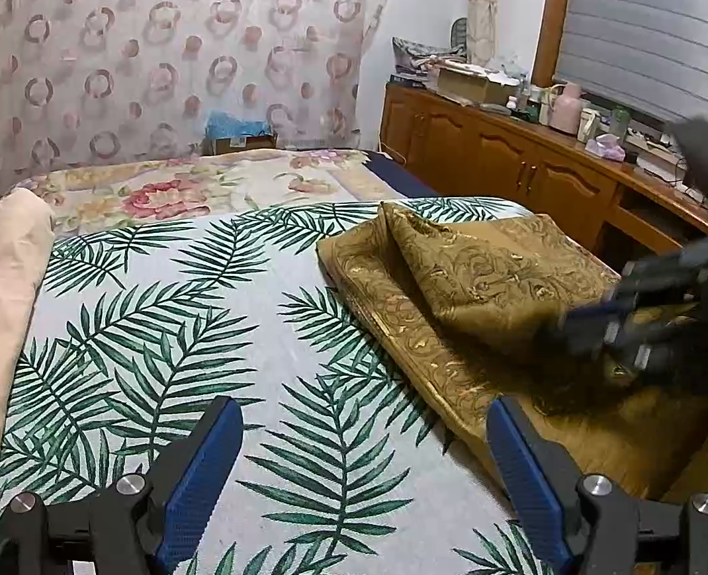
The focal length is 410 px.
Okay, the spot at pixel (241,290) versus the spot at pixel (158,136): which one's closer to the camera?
spot at pixel (241,290)

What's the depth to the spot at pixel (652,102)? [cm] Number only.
131.4

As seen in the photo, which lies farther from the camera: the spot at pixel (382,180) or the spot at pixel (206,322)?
spot at pixel (382,180)

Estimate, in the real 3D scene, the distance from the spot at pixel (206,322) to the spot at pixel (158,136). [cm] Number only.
191.8

